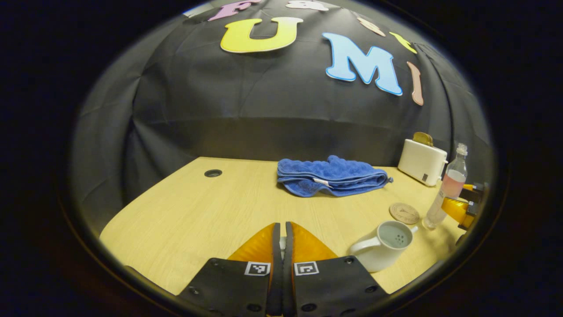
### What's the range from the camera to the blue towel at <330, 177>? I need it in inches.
14.1 inches.

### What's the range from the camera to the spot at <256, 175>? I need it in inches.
17.4 inches.

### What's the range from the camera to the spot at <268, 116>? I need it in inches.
18.7 inches.

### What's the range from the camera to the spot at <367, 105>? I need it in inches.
17.2 inches.

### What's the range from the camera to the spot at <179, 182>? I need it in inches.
13.3 inches.

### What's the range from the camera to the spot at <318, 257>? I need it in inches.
3.0 inches.

